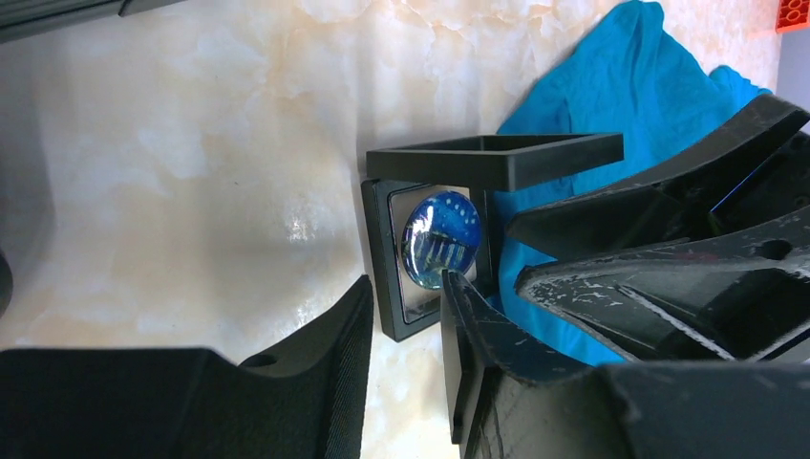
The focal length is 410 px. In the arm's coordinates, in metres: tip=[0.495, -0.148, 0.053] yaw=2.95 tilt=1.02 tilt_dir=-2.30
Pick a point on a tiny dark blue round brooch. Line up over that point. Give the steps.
Tiny dark blue round brooch: pixel (442, 227)
Spot straight below the gripper: (365, 273)
Error right in the image ≈ 0.028 m
Error up in the image ≈ 0.019 m
Image right, in the arm's axes = (cos(yaw), sin(yaw)) = (cos(2.95), sin(2.95)) = (-0.982, 0.190)
Image up, in the arm's axes = (-sin(yaw), cos(yaw)) = (-0.190, -0.982)
Move = error right × image right + error up × image up = 0.028 × (-0.982, 0.190) + 0.019 × (-0.190, -0.982) = (-0.031, -0.013) m
Target = tip + move = (0.495, -0.148) + (-0.031, -0.013) = (0.464, -0.161) m
Length of the move = √((-0.031)² + (-0.013)²) = 0.034 m
Already lined up (within 0.02 m)? 0.034 ≥ 0.02, so no
